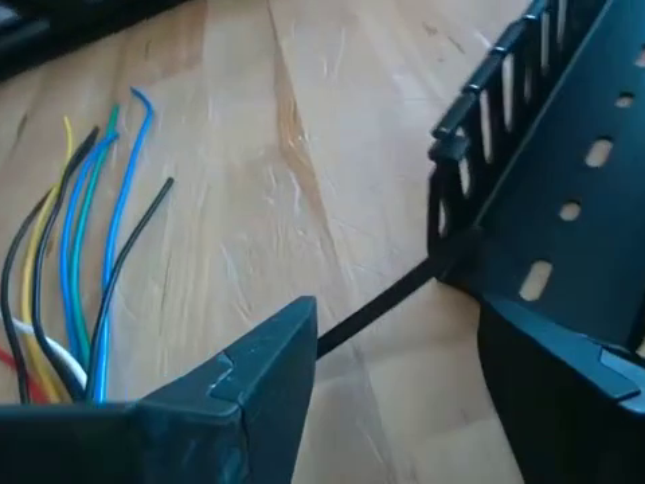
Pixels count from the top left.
Need depth of pixel (x=102, y=223) from the camera. (Unit: cm) Just the number.
=> 18.0
which one is more distant pixel (x=269, y=49) or pixel (x=523, y=258)
=> pixel (x=269, y=49)
Compute the depth of pixel (x=519, y=385) in camera coordinates. (Unit: cm) Just the number.
=> 8.0
If I drew a straight line from pixel (x=178, y=297) to pixel (x=102, y=223), how long would it be (cm)? Just the number.
=> 6.1
What is the depth value of pixel (x=633, y=124) (cm)? Just the number.
=> 11.5
Distance of pixel (x=67, y=229) from the lens (cm)? Just the number.
=> 18.6
9 cm — is pixel (x=178, y=297) closer than that to the camera? Answer yes or no.
=> no
